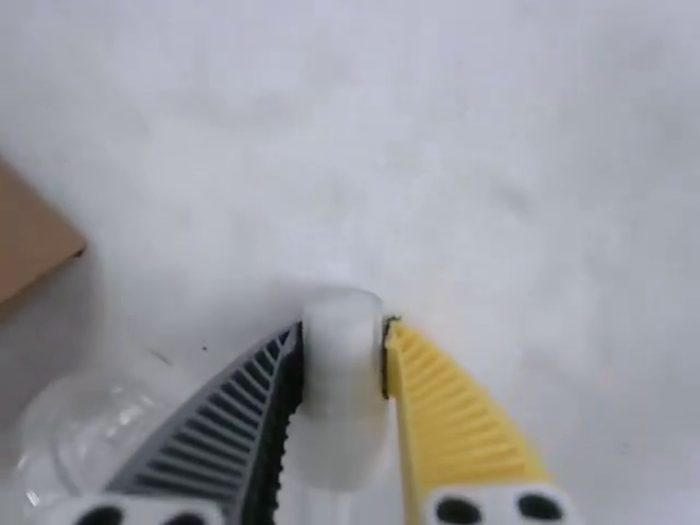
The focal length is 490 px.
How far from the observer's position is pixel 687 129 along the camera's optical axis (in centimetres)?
11.4

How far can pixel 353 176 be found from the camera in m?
0.119

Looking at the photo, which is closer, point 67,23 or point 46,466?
point 67,23

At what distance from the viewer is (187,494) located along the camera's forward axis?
0.079m

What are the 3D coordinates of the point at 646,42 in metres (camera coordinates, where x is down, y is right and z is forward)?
(-0.048, 0.064, 0.108)

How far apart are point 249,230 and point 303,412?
4.8cm

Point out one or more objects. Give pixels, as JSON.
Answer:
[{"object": "cardboard box", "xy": [27, 235]}, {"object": "clear bottle", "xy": [76, 426]}]

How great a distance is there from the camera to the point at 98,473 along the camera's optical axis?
14.7cm

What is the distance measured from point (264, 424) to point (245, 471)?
12 mm

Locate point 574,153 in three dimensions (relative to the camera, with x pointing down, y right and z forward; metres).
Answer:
(-0.026, 0.053, 0.117)

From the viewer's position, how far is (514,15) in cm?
10.7

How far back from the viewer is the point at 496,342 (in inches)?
5.31

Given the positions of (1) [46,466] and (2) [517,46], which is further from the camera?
(1) [46,466]

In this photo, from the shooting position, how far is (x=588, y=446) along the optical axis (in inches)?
5.78

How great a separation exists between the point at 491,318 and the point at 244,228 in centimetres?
6.9

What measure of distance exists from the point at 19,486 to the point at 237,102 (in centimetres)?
13.3

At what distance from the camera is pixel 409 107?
0.373ft
